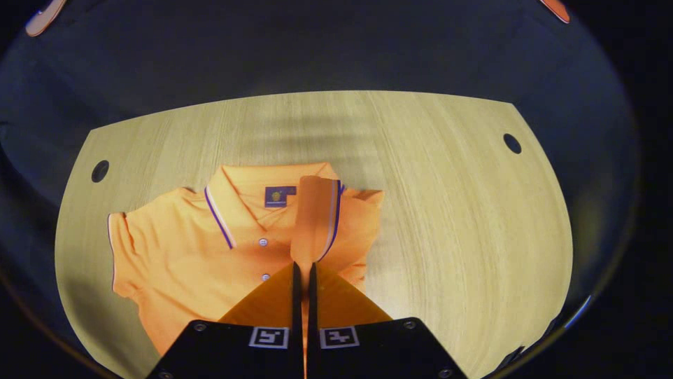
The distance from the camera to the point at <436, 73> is 34 centimetres.
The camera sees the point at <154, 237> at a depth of 22 centimetres.
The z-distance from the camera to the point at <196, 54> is 22 centimetres.
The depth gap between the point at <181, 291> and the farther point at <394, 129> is 15 centimetres.
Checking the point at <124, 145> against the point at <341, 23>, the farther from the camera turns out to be the point at <124, 145>.
